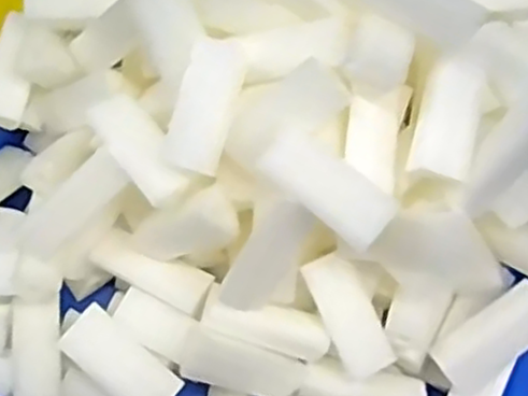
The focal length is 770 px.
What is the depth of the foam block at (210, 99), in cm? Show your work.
Edge pixels: (225, 40), (184, 171)
True span ≈ 4.8 cm
Apparent span = √((225 − 184)² + (171 − 40)²) = 137 px
Distance from the camera = focal length × true span / apparent span = 770 × 4.8 / 137 = 27.0 cm
